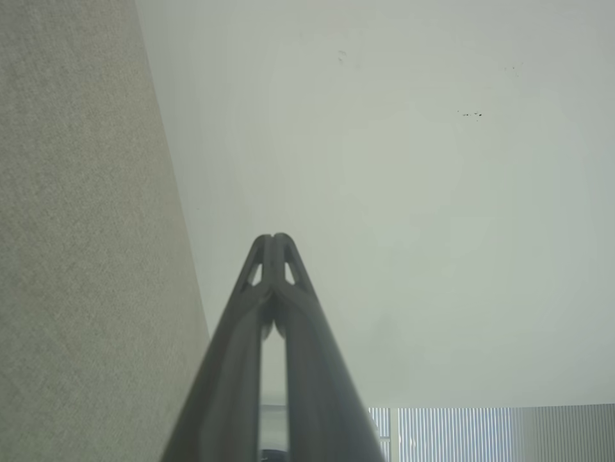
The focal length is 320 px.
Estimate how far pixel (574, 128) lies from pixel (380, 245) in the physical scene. 15.9 in
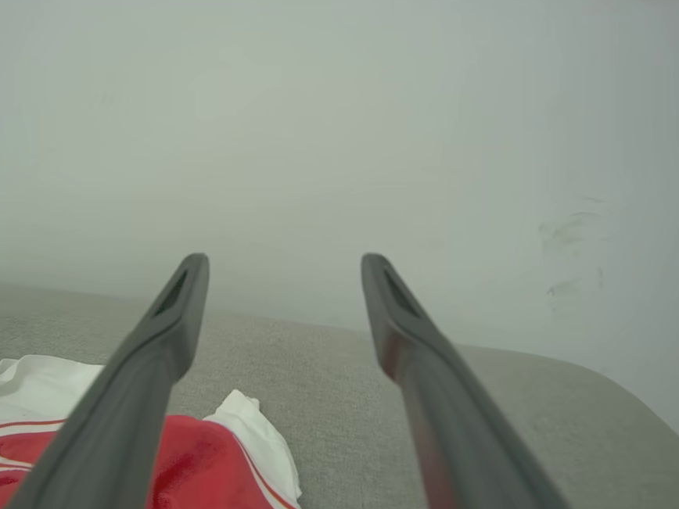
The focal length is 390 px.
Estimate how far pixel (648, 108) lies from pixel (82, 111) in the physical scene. 33.0 in
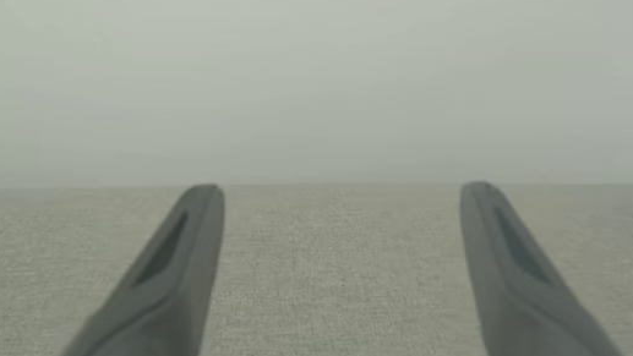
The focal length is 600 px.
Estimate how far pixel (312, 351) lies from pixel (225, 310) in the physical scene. 2.2 in
